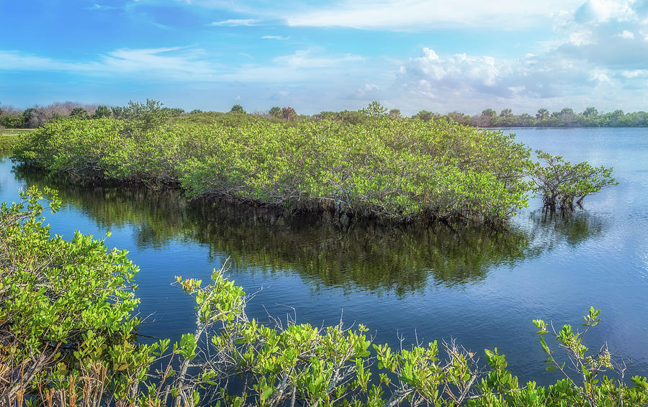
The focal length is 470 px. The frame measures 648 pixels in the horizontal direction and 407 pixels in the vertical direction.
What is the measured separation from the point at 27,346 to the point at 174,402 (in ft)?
10.3

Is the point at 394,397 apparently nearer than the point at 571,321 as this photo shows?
Yes

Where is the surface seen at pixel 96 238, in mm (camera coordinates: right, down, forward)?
(-10617, 1627, 22094)

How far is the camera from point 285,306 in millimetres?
14242

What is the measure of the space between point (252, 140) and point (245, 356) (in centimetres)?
2598

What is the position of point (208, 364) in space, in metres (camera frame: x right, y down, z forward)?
(-1.93, 2.69, 7.92)

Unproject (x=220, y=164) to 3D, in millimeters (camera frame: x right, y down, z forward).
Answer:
(-6390, -2427, 29328)

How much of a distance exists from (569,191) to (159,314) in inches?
900

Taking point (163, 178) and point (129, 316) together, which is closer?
point (129, 316)

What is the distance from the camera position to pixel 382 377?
7.59 metres

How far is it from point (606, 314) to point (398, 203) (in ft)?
34.8

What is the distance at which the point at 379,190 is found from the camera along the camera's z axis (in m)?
23.3

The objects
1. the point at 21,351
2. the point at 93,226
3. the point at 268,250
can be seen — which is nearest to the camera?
the point at 21,351

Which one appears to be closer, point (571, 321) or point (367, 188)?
point (571, 321)

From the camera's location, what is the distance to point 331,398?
9344 millimetres

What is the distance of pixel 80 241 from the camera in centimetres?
1103

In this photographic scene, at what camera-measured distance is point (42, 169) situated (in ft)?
178

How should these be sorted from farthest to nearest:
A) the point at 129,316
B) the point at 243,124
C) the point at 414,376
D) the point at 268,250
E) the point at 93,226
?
the point at 243,124 > the point at 93,226 > the point at 268,250 > the point at 129,316 > the point at 414,376

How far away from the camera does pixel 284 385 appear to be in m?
6.96

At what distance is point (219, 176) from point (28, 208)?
1960 centimetres

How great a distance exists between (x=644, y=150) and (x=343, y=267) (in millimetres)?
63290

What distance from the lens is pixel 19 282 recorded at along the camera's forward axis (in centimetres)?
962

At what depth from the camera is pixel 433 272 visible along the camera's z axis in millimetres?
17484
